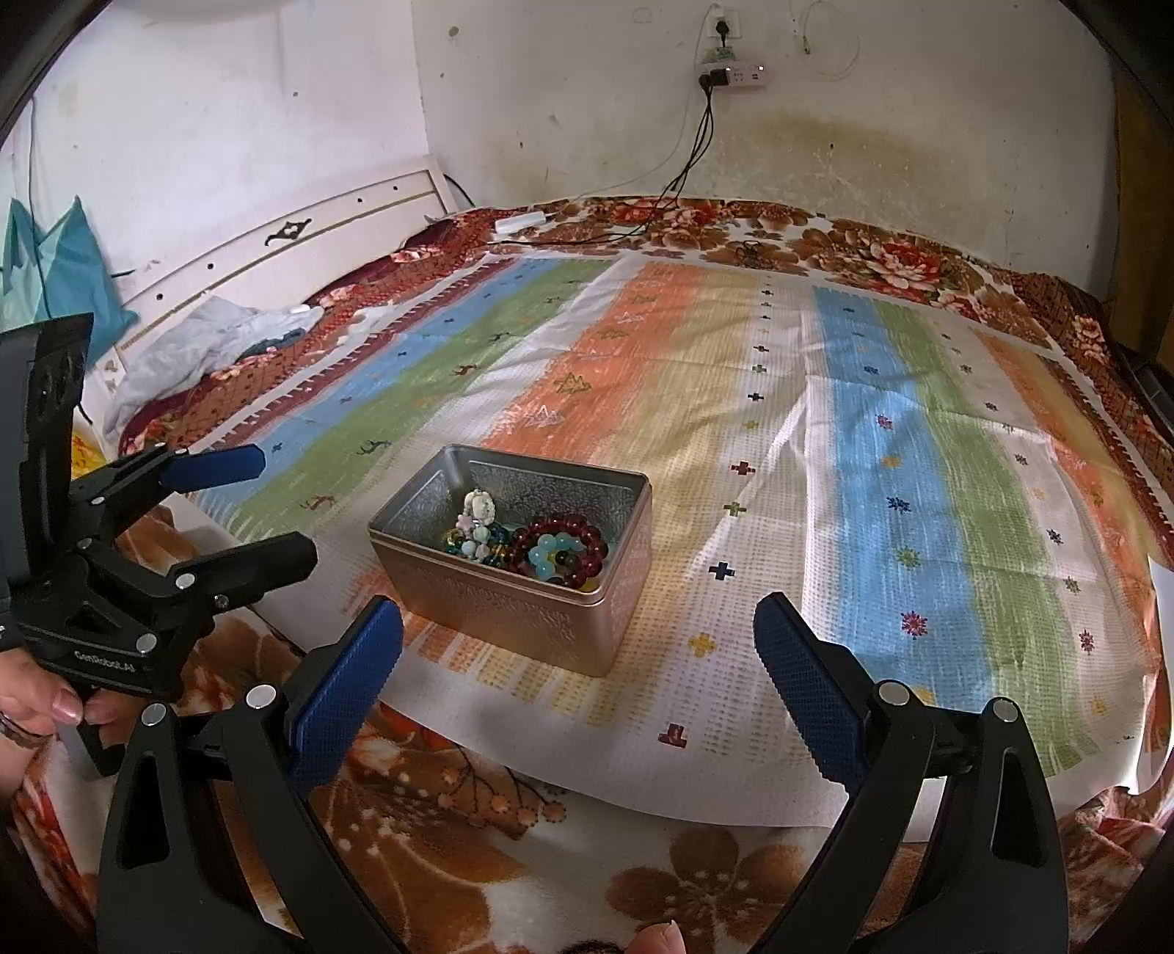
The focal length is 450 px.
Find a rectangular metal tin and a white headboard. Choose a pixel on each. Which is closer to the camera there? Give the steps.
Rectangular metal tin: at (514, 624), depth ≈ 22.2 cm
White headboard: at (294, 243), depth ≈ 85.4 cm
Comparison: 22.2 < 85.4
Closer to the camera: rectangular metal tin
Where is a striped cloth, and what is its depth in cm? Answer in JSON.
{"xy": [918, 478], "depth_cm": 32.4}
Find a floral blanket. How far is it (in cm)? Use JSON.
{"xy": [514, 845], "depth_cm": 16.2}
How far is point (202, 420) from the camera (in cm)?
49.2
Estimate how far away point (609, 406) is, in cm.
43.7
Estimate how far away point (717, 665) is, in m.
0.220
